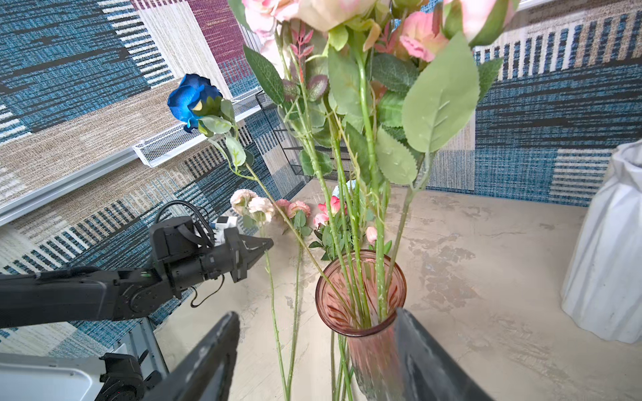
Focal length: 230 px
> What advance is still needed to bring the fingertips level with the vase at pixel (361, 311)? Round it.
12 centimeters
> Relative to my fingertips, how far to the side is the vase at pixel (361, 311)? Round it.
right: 5 centimeters
